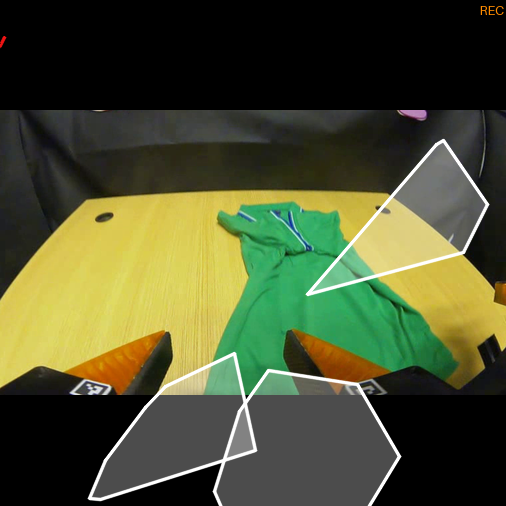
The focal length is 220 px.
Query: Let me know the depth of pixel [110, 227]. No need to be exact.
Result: It's about 40cm away.
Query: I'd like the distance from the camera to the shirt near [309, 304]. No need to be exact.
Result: Maybe 29cm.
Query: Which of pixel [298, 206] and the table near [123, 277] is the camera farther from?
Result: Pixel [298, 206], by depth.
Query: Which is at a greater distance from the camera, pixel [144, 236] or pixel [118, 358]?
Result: Pixel [144, 236] is farther.
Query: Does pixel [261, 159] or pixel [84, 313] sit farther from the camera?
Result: Pixel [261, 159], I'd say.
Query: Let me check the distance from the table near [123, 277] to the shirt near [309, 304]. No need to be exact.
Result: It comes to 29cm.
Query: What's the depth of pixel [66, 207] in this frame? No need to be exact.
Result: The camera is 48cm from pixel [66, 207].
